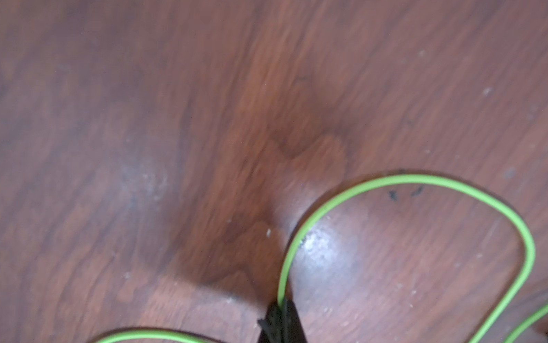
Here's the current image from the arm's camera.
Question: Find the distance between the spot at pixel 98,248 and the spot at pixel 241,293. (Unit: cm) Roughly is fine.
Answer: 5 cm

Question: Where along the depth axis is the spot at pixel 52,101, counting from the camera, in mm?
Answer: 62 mm or so.

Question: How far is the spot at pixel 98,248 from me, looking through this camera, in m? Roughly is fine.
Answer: It's 0.08 m away.

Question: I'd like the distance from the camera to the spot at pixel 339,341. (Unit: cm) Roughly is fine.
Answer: 11 cm from the camera.

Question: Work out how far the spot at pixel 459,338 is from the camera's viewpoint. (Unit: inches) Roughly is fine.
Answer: Approximately 4 in.

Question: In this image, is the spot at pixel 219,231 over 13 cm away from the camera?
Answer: No.

